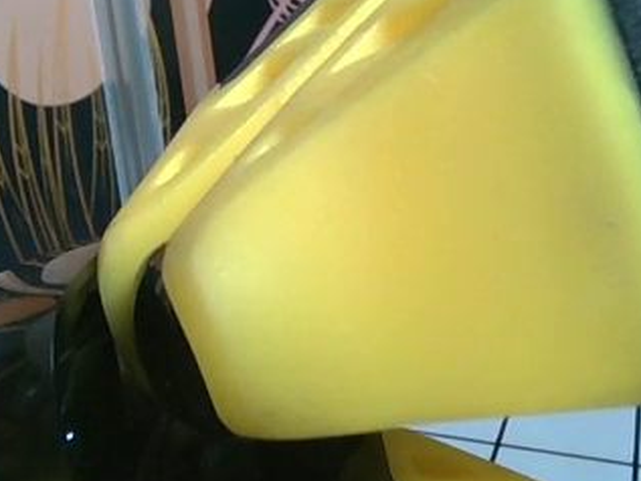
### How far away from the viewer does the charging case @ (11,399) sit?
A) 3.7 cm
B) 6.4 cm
B)

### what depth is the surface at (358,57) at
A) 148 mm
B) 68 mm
B)

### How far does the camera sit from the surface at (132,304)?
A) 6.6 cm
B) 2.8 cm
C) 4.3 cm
A)

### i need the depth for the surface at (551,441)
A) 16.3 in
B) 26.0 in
B)

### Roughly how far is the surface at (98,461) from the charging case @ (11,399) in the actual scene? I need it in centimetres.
0.9 cm

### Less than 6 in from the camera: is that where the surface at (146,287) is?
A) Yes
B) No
A)

